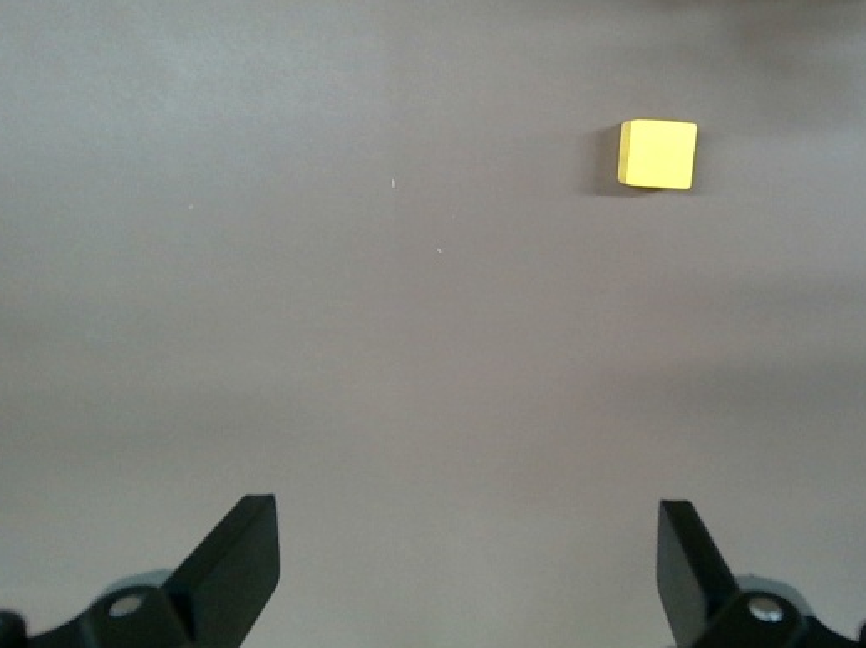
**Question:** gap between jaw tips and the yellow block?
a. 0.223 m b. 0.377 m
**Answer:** b

